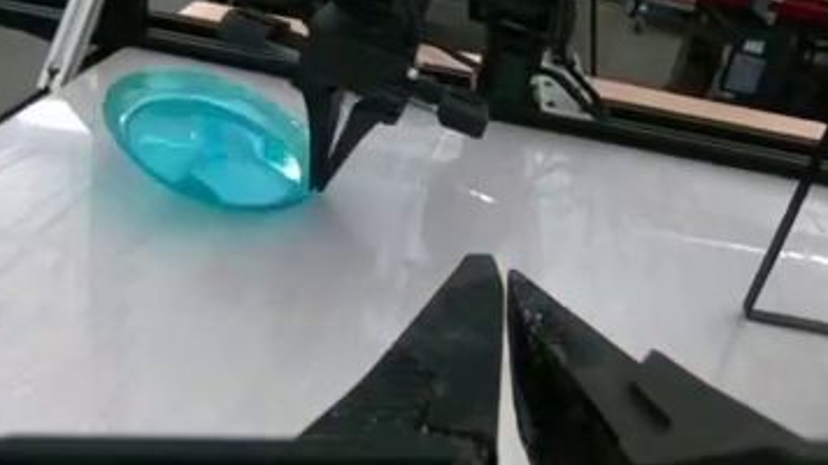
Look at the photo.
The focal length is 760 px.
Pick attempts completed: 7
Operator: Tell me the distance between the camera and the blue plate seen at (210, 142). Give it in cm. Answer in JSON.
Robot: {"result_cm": 50.1}
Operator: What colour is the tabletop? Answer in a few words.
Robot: White or pale grey
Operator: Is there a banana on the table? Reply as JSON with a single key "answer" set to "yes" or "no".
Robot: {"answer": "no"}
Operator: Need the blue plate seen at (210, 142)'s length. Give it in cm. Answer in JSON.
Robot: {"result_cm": 14.1}
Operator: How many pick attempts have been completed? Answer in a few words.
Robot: 7 pick attempts
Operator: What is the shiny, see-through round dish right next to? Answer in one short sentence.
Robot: The dish is next to the black fingers of the other robot gripper.
